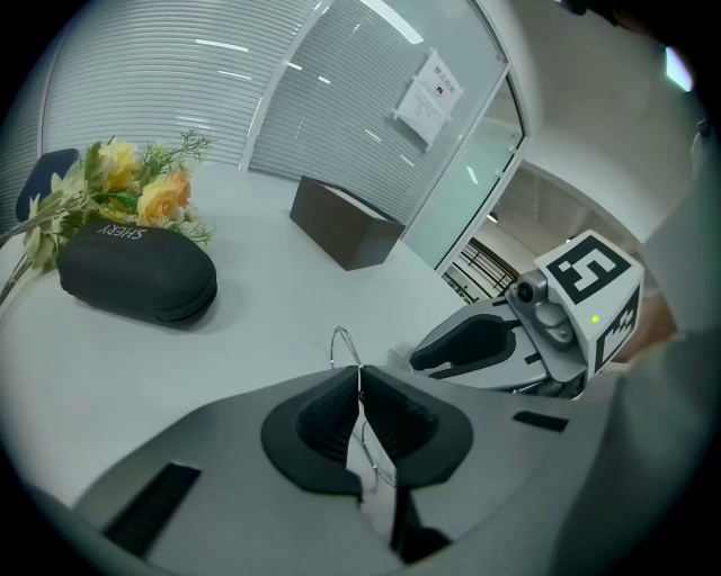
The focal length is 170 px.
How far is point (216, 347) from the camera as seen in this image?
10.5cm

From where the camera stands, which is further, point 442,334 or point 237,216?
point 237,216

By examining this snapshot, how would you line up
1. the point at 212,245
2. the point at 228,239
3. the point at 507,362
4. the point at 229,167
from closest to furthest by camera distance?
the point at 507,362 → the point at 212,245 → the point at 228,239 → the point at 229,167

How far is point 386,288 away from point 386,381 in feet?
0.728

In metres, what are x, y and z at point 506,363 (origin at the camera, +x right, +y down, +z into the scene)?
(0.111, 0.060, 0.098)

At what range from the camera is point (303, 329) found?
16.0 centimetres

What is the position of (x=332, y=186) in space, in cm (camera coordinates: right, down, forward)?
(-6.2, -23.3, 36.4)

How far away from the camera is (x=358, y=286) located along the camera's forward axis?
0.264 m

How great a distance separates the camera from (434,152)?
866mm

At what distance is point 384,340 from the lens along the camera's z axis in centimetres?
19.9

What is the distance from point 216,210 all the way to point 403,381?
0.368 meters

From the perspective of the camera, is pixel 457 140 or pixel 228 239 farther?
pixel 457 140

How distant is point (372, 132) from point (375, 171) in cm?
20.6

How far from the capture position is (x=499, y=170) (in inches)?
52.24

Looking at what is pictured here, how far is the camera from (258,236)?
0.238m

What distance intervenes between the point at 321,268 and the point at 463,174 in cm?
161.9

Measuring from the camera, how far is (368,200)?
93.4 centimetres
